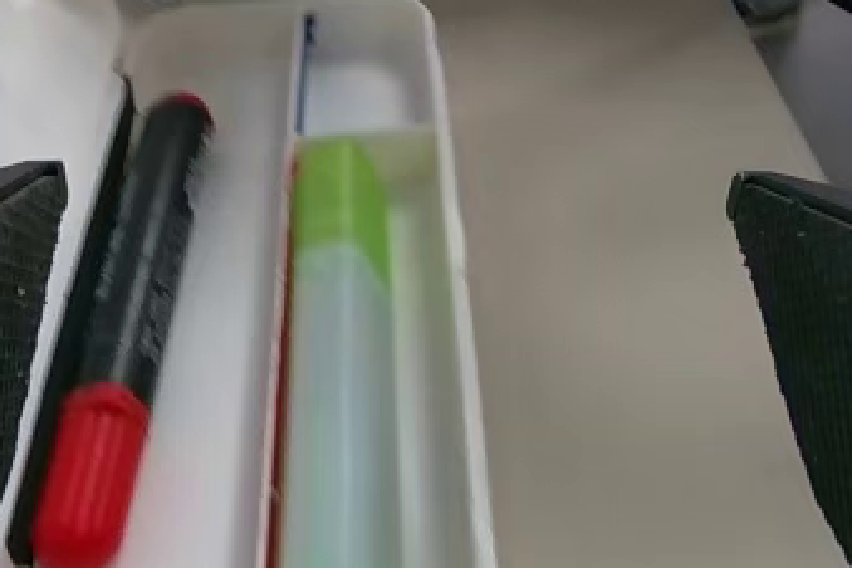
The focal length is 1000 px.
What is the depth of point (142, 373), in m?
0.196
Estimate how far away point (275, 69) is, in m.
0.280
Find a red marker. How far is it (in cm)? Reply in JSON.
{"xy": [86, 501], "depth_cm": 17.4}
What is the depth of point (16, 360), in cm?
9.2
